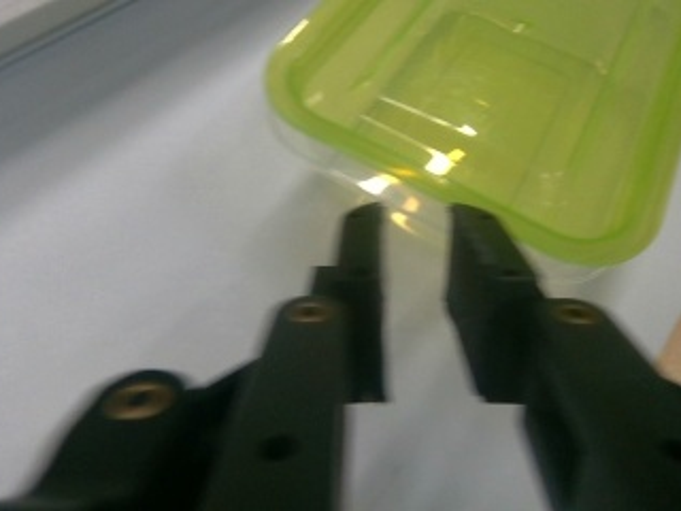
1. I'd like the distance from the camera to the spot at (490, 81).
Looks like 19.2 centimetres.
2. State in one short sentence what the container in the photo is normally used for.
It is normally used for storing food.
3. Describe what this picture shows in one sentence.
A black two-fingered gripper is positioned over a white surface, with a clear container that has a translucent green lid just beyond its fingers.
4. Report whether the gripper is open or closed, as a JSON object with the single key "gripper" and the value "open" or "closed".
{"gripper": "open"}
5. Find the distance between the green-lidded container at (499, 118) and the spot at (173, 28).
Approximately 14.3 centimetres.
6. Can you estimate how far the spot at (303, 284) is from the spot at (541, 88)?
My estimate is 13.4 centimetres.
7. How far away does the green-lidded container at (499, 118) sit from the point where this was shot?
Roughly 18.4 centimetres.
